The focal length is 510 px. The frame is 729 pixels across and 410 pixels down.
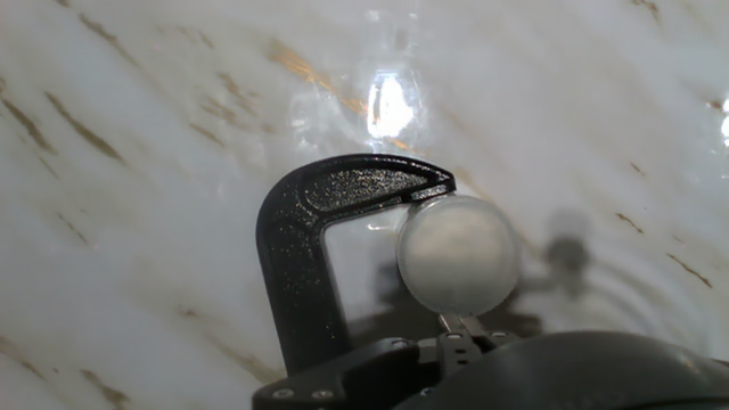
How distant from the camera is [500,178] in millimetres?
353

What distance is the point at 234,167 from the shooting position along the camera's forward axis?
1.172 feet

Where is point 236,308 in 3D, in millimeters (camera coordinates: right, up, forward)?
(-95, -71, 361)

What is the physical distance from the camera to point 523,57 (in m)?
0.349

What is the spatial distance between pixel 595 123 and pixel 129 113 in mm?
319

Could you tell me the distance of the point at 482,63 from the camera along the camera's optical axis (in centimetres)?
35.0

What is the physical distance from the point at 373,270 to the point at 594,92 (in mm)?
193

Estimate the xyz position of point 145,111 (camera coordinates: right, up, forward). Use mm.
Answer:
(-156, 66, 357)

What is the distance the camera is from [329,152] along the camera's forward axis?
355 millimetres

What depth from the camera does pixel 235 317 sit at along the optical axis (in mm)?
361

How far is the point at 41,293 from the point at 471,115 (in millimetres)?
325

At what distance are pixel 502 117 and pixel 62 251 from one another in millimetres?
320

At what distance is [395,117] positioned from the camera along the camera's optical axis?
13.91 inches

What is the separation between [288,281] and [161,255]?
0.309 ft

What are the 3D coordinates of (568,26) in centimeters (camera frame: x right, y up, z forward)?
(13.2, 12.1, 34.8)

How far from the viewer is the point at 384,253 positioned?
1.175 ft

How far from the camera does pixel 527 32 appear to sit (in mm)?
348

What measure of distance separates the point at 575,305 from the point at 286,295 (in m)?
0.198
